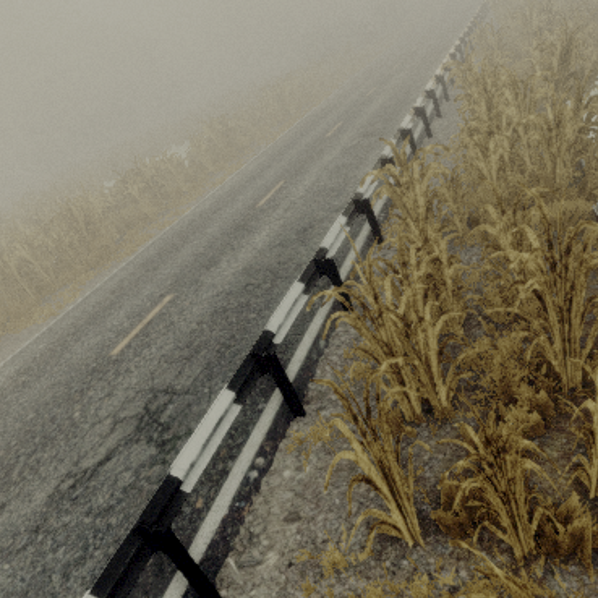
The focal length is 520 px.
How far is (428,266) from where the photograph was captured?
211 inches

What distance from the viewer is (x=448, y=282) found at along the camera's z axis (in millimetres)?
5566

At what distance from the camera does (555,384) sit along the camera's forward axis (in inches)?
180

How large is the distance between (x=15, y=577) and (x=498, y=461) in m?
4.65

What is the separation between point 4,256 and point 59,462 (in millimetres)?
10090

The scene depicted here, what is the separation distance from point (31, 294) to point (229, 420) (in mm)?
11861

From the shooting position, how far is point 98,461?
249 inches

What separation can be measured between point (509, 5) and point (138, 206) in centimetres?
2158

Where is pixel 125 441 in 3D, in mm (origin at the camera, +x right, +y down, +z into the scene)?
(-2037, 1672, 6449)

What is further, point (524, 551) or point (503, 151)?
point (503, 151)

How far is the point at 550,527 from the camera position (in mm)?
3406

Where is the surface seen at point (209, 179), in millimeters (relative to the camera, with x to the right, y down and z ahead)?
(-3511, -4857, 20795)

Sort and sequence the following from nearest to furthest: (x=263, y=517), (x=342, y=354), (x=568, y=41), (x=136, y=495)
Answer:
(x=263, y=517) < (x=136, y=495) < (x=342, y=354) < (x=568, y=41)

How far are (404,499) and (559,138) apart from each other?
19.2 feet

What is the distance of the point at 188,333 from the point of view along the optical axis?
328 inches

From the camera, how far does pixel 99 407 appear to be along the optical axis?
739 cm

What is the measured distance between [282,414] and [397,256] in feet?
7.10

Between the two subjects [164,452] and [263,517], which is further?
[164,452]

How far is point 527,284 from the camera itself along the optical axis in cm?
394

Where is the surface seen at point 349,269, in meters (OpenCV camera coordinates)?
(0.83, -0.49, 8.25)

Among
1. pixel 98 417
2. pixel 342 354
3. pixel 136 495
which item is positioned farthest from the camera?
pixel 98 417

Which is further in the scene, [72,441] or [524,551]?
[72,441]
